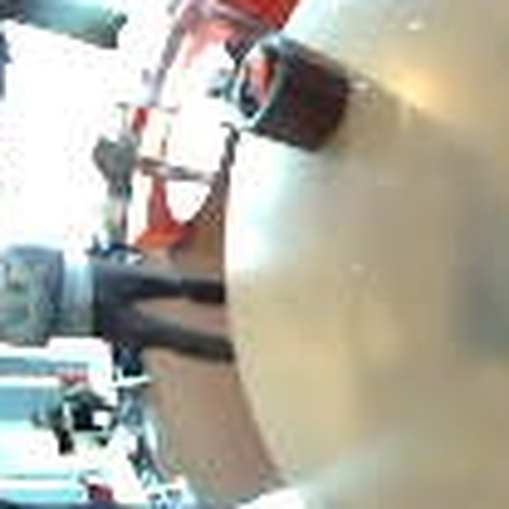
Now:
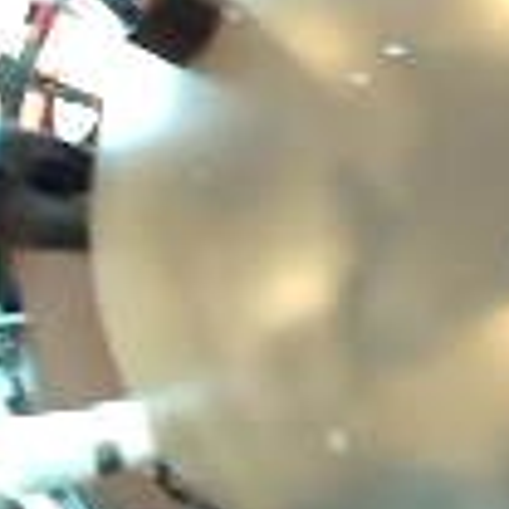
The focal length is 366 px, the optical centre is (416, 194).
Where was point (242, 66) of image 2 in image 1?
[381, 136]
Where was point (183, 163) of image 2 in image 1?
[333, 252]
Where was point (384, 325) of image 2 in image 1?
out of view
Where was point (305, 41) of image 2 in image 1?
[459, 105]
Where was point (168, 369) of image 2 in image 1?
[337, 466]
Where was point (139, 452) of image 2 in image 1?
out of view
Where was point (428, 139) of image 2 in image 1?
out of view
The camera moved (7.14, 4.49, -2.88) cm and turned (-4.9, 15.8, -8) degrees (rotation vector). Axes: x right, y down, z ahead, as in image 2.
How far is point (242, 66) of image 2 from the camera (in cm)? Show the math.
In image 1: (381, 136)
Lens distortion: too large to triangulate
Depth by eye: about 36.0 cm
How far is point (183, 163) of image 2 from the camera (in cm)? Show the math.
In image 1: (333, 252)
Lens distortion: too large to triangulate
Depth by eye: about 37.6 cm
